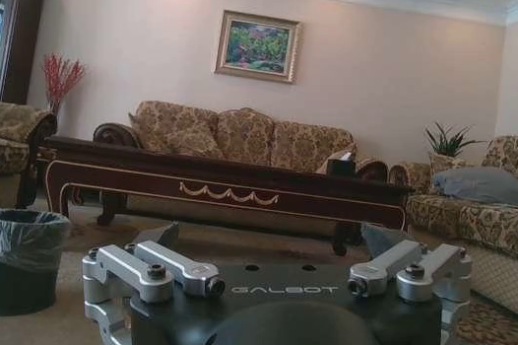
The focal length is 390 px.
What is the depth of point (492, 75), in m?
4.045
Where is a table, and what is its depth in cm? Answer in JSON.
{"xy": [226, 180], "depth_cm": 178.1}
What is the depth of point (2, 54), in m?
3.411
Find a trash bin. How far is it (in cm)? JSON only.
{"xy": [18, 258], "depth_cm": 107.8}
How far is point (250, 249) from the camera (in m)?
2.325
